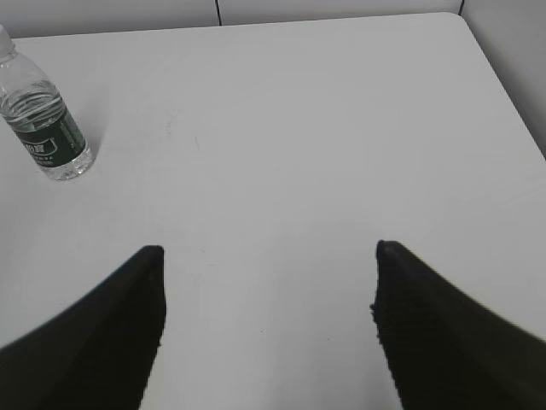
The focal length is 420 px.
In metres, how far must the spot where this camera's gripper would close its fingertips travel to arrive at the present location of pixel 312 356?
0.251

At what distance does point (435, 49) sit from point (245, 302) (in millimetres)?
467

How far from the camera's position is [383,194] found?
1.466ft

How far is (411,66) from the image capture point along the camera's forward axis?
0.589m

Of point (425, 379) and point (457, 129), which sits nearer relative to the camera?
point (425, 379)

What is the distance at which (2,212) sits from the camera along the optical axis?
18.05 inches

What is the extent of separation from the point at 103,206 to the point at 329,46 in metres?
0.397

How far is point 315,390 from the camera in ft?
1.074

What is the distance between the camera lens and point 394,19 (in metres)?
0.672

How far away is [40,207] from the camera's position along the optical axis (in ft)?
1.510

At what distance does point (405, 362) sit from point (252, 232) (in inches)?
13.01

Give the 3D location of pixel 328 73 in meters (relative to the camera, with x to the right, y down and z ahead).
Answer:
(0.076, -0.162, 0.589)

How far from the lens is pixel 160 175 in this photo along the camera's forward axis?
48.2 centimetres

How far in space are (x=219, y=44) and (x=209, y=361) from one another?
475 mm

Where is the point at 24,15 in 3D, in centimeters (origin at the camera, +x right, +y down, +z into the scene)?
(-41.8, -28.9, 70.3)

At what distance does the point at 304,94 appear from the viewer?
56.2 cm

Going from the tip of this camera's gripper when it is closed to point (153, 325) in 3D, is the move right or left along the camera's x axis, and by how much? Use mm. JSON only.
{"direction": "left", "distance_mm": 30}

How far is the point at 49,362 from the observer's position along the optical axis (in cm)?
6.8

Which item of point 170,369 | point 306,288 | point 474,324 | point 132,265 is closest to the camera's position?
point 474,324

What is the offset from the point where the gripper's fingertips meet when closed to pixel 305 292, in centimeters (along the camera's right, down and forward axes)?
(2.9, 6.8, 25.9)

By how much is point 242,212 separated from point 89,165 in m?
0.199

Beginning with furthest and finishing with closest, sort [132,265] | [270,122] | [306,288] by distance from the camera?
1. [270,122]
2. [306,288]
3. [132,265]

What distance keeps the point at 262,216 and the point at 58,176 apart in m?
0.233

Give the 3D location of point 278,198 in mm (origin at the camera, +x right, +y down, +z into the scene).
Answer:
(4, 10, 451)

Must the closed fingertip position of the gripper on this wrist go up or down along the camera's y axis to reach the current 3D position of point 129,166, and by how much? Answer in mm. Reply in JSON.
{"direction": "up", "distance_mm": 52}

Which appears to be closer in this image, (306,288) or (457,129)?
(306,288)

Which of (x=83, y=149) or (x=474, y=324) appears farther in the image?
(x=83, y=149)
